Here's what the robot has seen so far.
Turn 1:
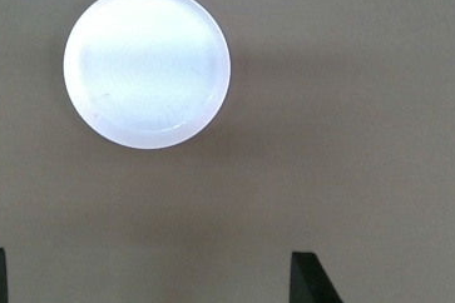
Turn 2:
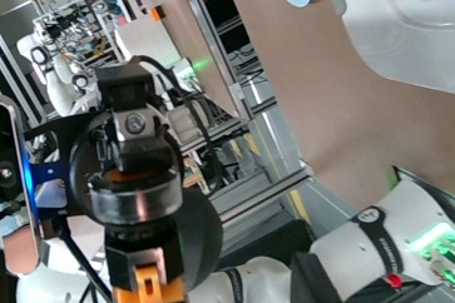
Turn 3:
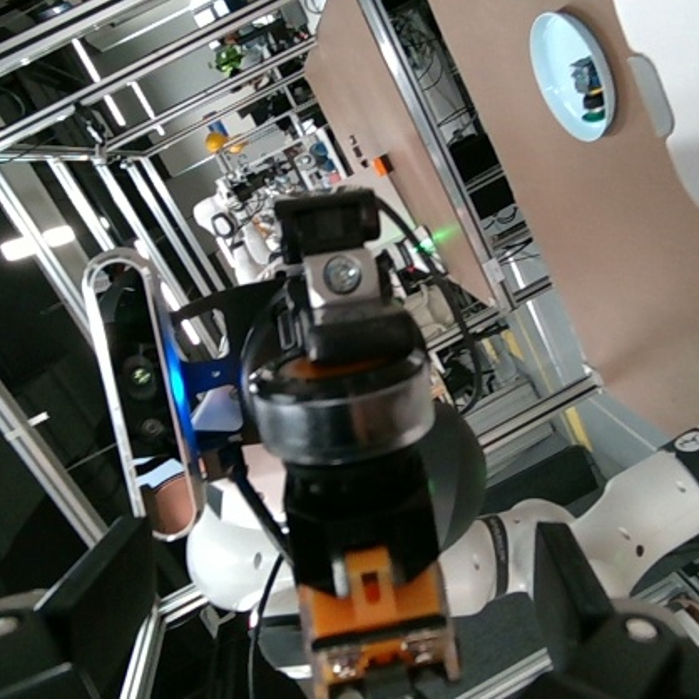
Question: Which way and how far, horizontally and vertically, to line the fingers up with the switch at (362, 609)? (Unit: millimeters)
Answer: right: 4 mm; down: 9 mm

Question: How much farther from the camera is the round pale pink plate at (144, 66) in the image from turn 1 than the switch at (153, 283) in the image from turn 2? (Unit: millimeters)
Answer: 353 mm

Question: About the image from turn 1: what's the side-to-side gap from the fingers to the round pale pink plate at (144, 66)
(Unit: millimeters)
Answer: left: 31 mm

